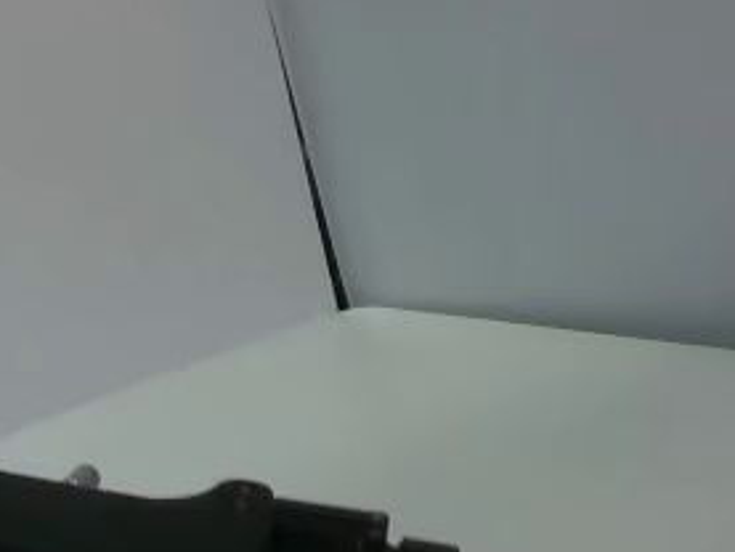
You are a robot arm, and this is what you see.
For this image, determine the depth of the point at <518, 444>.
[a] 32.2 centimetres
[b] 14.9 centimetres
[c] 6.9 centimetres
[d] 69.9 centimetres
[d]

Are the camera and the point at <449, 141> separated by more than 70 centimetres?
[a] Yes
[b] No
[a]

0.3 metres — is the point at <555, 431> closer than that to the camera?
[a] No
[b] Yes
[a]

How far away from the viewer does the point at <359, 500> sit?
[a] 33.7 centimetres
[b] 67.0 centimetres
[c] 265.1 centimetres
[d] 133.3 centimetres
[b]

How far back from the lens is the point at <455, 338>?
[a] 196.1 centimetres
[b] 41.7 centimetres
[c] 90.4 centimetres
[c]

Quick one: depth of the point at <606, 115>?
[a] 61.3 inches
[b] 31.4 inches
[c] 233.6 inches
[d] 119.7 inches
[b]

